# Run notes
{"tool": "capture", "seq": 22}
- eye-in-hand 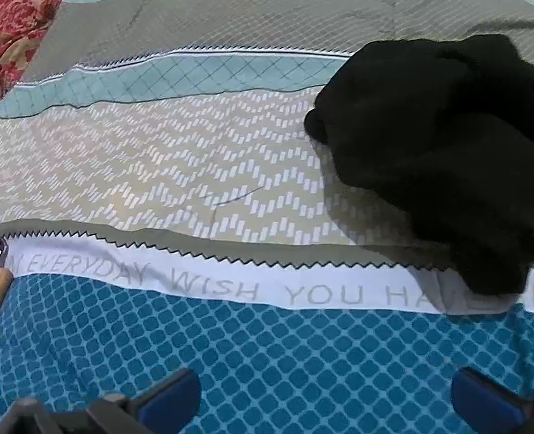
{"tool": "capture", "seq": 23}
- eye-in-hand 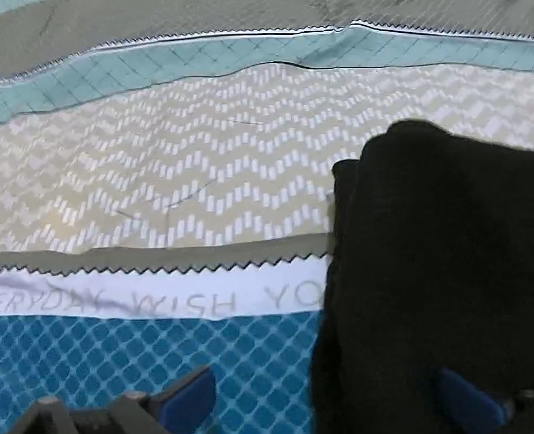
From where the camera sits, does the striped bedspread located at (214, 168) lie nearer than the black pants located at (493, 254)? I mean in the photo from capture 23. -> No.
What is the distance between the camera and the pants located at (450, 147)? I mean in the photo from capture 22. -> 242 mm.
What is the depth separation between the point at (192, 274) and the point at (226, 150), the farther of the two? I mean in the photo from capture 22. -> 121 mm.
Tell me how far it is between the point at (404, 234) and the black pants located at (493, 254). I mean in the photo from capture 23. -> 39 mm.
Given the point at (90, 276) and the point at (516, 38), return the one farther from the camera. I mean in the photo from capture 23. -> The point at (516, 38).
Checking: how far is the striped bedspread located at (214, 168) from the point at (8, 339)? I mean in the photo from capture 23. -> 205 mm.
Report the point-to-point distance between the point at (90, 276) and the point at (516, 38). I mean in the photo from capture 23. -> 625 mm.
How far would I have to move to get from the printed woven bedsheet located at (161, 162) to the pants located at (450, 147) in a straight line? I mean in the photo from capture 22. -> 282 mm.
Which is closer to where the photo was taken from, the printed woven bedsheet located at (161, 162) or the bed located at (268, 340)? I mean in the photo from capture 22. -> The bed.
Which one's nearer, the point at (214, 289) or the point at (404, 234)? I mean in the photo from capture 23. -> The point at (404, 234).
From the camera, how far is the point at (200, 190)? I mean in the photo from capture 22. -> 361 mm.
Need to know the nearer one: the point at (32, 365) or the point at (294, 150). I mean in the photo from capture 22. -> The point at (32, 365).
